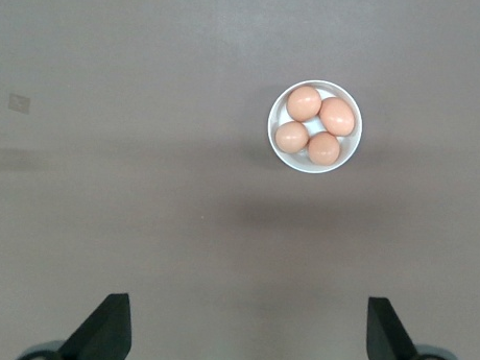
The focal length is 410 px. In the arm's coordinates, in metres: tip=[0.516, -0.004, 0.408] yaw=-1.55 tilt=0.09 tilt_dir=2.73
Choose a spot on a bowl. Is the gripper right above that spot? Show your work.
Bowl: at (295, 161)
Spot straight below the gripper: (278, 147)
Gap right in the image ≈ 0.023 m
Gap up in the image ≈ -0.018 m
Image right, in the arm's axes = (cos(yaw), sin(yaw)) = (cos(-1.55), sin(-1.55)) = (0.021, -1.000)
Image up, in the arm's axes = (-sin(yaw), cos(yaw)) = (1.000, 0.021)
Move = gap right × image right + gap up × image up = 0.023 × (0.021, -1.000) + (-0.018) × (1.000, 0.021) = (-0.018, -0.023) m
Goal = tip + move = (0.516, -0.004) + (-0.018, -0.023) = (0.498, -0.027) m
Distance to move = √((-0.018)² + (-0.023)²) = 0.029 m
Lined up (within 0.02 m)? 0.029 ≥ 0.02, so no
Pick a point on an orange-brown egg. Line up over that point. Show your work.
Orange-brown egg: at (337, 117)
Spot straight below the gripper: (278, 147)
Gap right in the image ≈ 0.076 m
Gap up in the image ≈ 0.040 m
Image right, in the arm's axes = (cos(yaw), sin(yaw)) = (cos(-1.55), sin(-1.55)) = (0.021, -1.000)
Image up, in the arm's axes = (-sin(yaw), cos(yaw)) = (1.000, 0.021)
Move = gap right × image right + gap up × image up = 0.076 × (0.021, -1.000) + 0.040 × (1.000, 0.021) = (0.042, -0.075) m
Goal = tip + move = (0.516, -0.004) + (0.042, -0.075) = (0.558, -0.079) m
Distance to move = √(0.042² + (-0.075)²) = 0.086 m
Lined up to begin with (within 0.02 m)? 0.086 ≥ 0.02, so no
